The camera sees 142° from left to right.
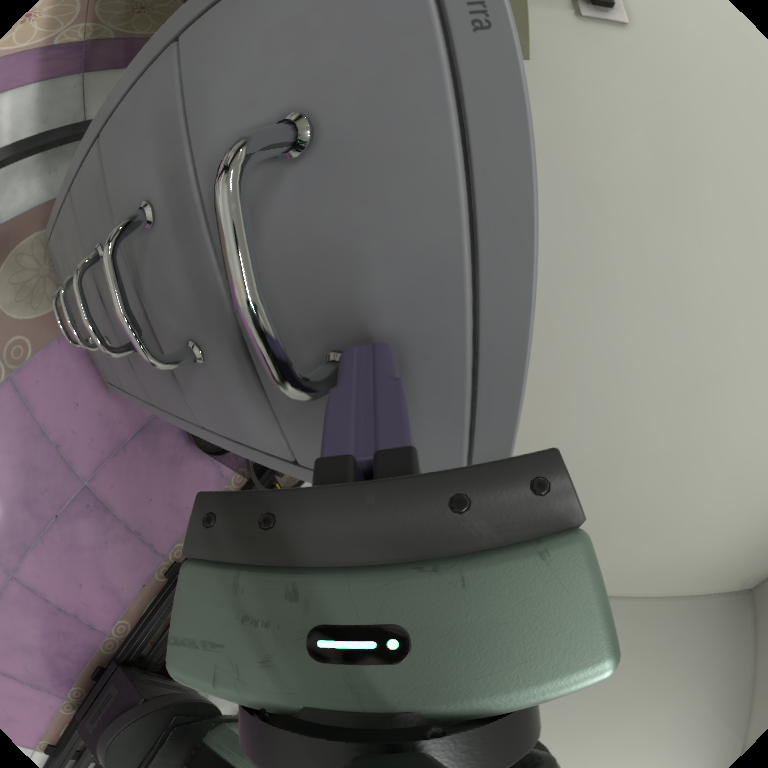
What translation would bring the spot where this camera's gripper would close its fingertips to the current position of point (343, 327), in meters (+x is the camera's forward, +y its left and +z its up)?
(0.006, 0.014, 0.024)

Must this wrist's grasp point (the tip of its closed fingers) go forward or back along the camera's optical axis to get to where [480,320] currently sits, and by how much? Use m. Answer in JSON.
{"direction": "back", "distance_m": 0.022}

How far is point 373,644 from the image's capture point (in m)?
0.04

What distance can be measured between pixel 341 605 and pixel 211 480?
0.89 meters

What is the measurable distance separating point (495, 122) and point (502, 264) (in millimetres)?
48

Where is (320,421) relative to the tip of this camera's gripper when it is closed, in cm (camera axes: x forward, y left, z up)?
(5.6, 3.5, -2.5)

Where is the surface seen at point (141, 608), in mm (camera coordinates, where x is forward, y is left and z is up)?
(496, 654, -605)

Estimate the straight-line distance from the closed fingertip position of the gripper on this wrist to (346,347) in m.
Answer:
0.02

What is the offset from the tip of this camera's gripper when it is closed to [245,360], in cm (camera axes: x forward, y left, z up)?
(5.3, 8.5, 1.3)

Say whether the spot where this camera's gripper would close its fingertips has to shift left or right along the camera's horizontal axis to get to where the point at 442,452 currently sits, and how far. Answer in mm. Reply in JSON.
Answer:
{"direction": "right", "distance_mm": 35}

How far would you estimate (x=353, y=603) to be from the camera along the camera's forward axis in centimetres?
4.7

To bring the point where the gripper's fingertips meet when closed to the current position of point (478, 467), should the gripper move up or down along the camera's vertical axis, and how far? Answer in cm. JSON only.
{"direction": "down", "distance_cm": 2.0}

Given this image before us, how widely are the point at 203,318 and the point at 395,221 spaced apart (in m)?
0.15

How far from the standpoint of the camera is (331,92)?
0.07 m

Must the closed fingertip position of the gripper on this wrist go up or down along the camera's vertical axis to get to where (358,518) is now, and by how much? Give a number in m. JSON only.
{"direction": "down", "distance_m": 0.030}

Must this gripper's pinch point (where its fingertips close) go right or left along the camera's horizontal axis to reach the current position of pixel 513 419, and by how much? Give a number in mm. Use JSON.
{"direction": "right", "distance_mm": 61}

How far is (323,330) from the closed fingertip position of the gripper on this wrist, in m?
0.04

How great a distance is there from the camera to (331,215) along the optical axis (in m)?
0.11

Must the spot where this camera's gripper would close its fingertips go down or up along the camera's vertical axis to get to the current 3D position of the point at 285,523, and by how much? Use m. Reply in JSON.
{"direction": "down", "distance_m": 0.033}

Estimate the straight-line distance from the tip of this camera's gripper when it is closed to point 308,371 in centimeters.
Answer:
5.0
